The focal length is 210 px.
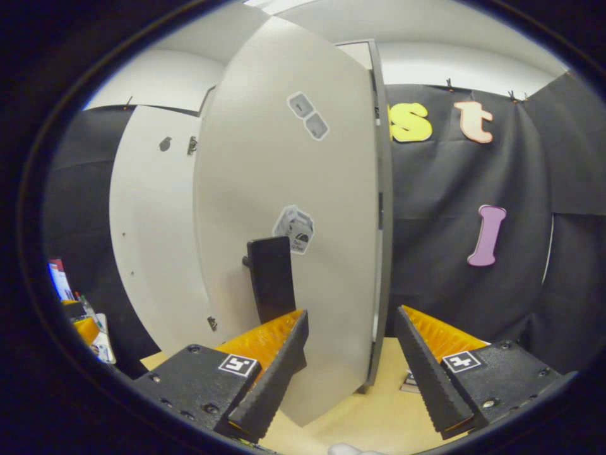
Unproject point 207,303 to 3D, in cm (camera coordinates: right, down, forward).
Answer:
(-30.5, 25.4, 52.7)

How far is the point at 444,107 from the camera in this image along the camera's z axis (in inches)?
24.01

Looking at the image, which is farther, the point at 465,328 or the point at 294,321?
the point at 465,328

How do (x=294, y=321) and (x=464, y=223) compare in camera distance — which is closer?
(x=294, y=321)

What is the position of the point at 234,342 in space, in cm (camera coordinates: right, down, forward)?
(-4.5, 7.5, 9.6)

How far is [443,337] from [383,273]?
221mm

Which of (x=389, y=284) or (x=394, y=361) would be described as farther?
(x=394, y=361)

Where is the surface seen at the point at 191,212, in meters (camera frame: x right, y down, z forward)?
(-0.315, -0.049, 0.499)

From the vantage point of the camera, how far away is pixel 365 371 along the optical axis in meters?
0.32

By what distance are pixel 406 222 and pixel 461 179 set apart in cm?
33.1

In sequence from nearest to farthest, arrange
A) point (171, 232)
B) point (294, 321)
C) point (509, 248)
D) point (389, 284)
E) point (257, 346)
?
1. point (257, 346)
2. point (294, 321)
3. point (389, 284)
4. point (171, 232)
5. point (509, 248)

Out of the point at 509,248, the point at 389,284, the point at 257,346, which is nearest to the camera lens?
the point at 257,346

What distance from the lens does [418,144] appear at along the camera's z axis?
2.330 feet

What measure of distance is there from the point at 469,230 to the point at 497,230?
0.452 feet

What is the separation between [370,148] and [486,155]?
74.8 centimetres

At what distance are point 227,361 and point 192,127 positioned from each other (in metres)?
0.61

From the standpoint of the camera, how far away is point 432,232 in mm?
712

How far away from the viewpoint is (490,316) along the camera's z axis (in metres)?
0.54

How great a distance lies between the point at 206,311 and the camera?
51.6cm

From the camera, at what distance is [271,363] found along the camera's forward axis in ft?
0.26

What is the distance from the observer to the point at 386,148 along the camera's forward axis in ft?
0.88

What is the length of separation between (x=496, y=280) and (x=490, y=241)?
0.22 meters

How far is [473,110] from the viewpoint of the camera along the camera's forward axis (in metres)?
0.53
